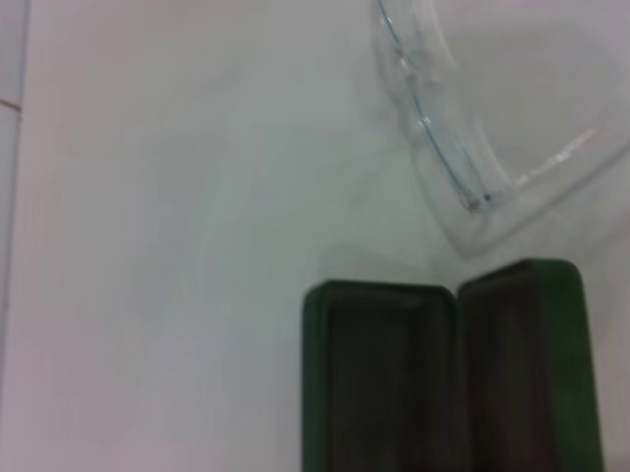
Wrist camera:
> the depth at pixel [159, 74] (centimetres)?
Roughly 38.7 centimetres.
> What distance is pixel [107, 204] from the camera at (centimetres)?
38.4 centimetres.
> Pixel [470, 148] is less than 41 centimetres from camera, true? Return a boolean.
True
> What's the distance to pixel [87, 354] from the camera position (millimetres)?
Roughly 364 millimetres.
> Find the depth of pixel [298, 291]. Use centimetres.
Approximately 30.4 centimetres.
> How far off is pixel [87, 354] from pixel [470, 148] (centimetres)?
25.1 centimetres or so.
